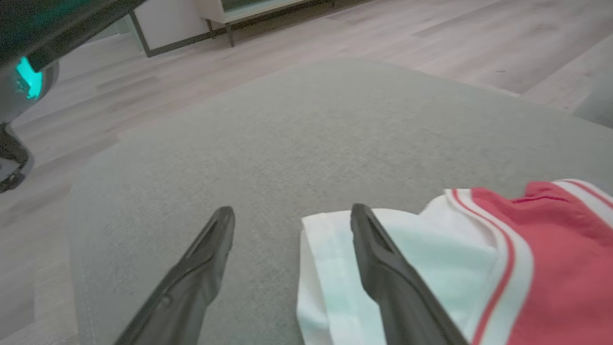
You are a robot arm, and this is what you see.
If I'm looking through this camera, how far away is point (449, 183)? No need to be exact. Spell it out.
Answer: two hundred twenty-eight millimetres
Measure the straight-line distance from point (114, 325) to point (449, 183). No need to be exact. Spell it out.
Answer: two hundred sixty-five millimetres
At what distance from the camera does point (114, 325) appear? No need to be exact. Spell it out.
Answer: one hundred eighty-six millimetres
